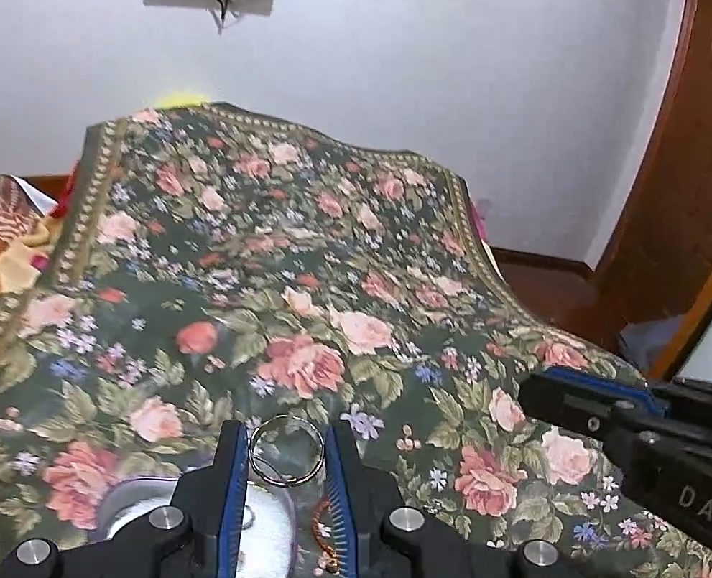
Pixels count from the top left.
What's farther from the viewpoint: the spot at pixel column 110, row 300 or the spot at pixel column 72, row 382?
spot at pixel column 110, row 300
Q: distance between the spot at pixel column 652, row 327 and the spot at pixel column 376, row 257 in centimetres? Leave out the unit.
147
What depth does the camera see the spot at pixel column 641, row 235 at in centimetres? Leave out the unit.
187
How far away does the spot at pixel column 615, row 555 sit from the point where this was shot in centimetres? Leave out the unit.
21
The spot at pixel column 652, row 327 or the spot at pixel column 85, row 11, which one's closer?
spot at pixel column 85, row 11
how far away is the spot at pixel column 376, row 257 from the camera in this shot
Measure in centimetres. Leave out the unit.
69
